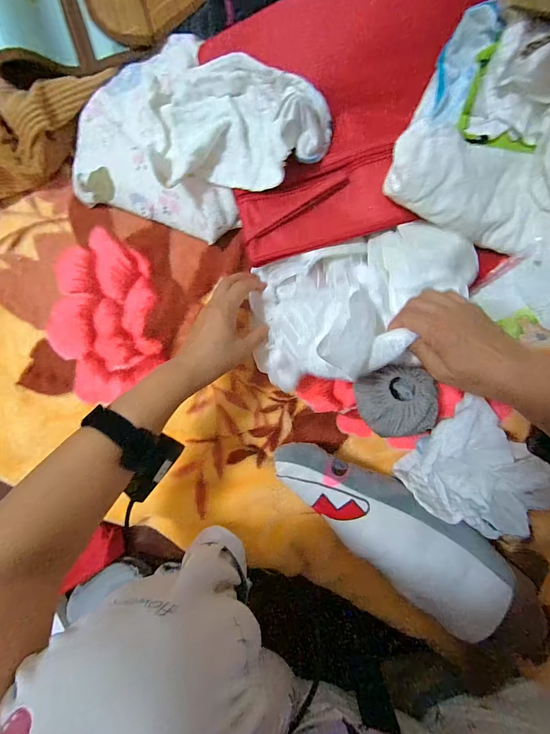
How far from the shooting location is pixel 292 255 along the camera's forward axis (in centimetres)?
41.9

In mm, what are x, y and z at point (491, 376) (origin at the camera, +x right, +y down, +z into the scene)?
(182, 8, 302)

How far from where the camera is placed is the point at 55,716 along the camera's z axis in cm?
14.3

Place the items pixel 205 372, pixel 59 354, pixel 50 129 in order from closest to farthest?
pixel 205 372, pixel 50 129, pixel 59 354

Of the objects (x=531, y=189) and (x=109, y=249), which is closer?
(x=531, y=189)

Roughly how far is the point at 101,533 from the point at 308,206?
1.698 ft

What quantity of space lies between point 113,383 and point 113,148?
0.300 metres

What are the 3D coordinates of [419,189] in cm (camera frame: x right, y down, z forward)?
(14.3, -17.6, 35.6)

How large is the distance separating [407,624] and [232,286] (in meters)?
0.456

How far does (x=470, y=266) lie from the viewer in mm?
365

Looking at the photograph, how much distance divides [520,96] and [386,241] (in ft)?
0.582

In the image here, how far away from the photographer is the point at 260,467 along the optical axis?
0.455 metres

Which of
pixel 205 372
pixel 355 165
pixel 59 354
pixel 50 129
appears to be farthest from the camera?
pixel 59 354

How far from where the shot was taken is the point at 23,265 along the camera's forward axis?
500 millimetres

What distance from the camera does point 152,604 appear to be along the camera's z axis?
201 mm

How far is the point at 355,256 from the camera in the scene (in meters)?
0.413

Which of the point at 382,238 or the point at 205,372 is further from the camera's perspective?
the point at 382,238

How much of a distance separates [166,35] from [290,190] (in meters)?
0.254

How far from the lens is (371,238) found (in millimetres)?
411

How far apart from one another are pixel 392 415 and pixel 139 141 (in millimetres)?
439

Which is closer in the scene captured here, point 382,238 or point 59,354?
point 382,238

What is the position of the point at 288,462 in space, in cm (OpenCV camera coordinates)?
(1.5, 10.9, 41.0)

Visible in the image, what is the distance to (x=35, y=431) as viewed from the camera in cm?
51.0
